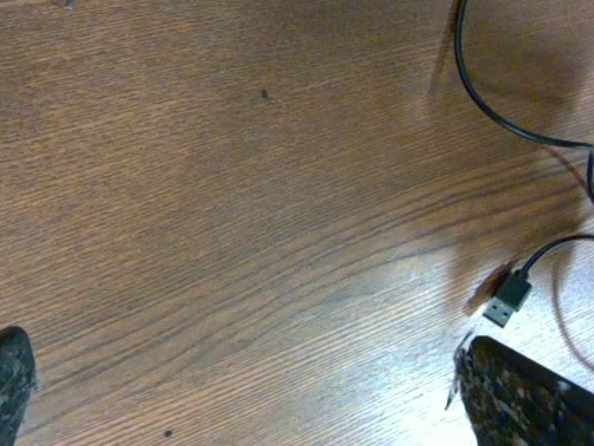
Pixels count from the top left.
fingertip-to-small plug at (510,295) distance	203 mm
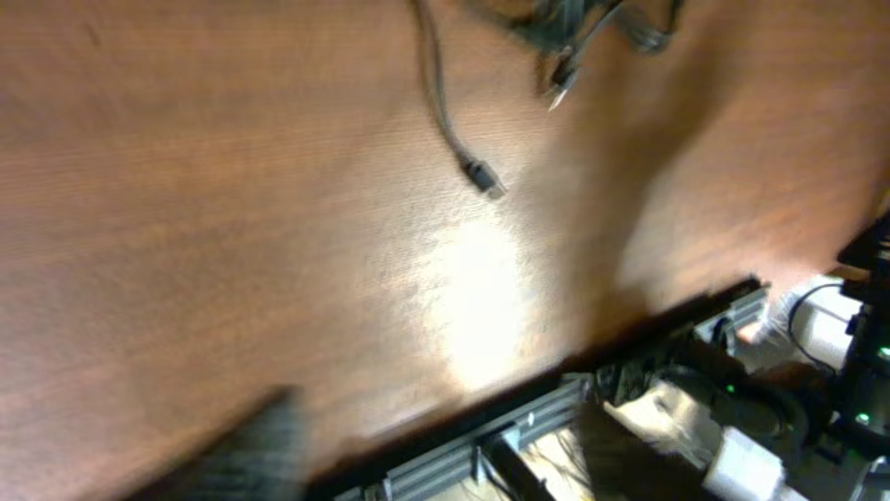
fingertip-to-small plug at (480,173) distance	229 mm
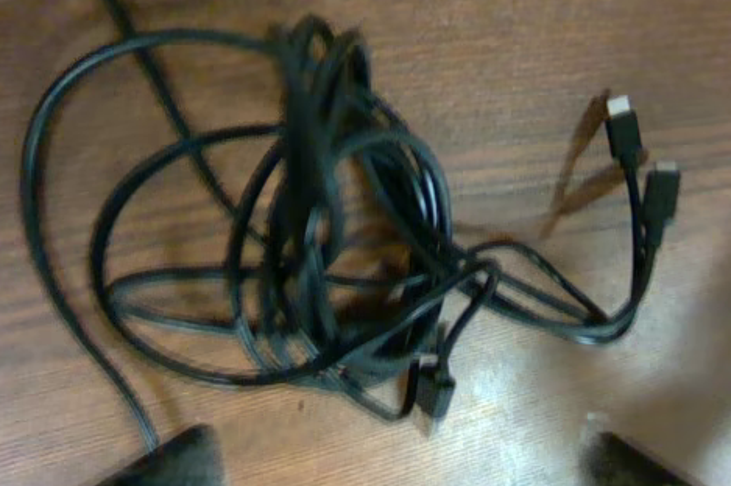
fingertip-to-plug at (664,176) distance	157 mm
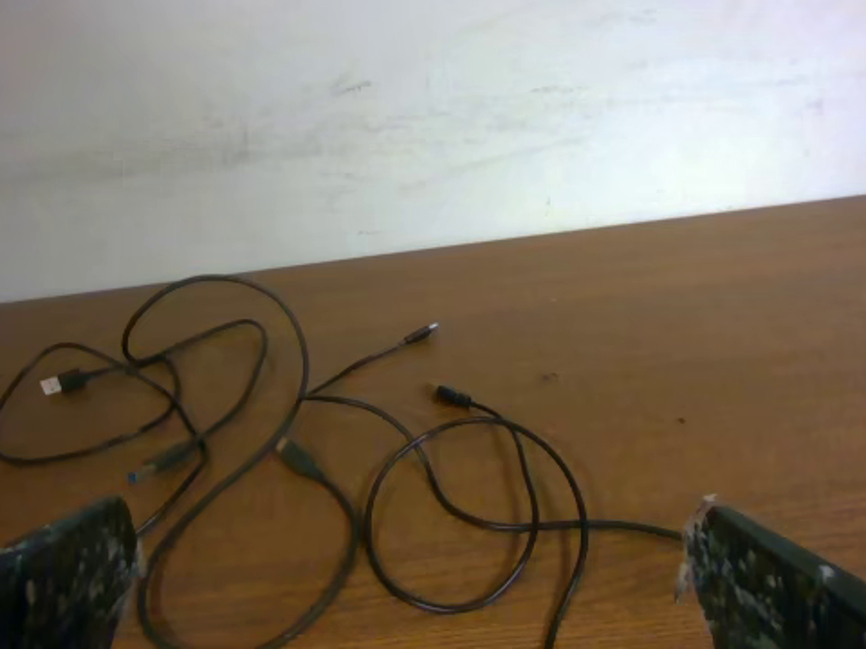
fingertip-to-small plug at (428,330) distance	379 mm
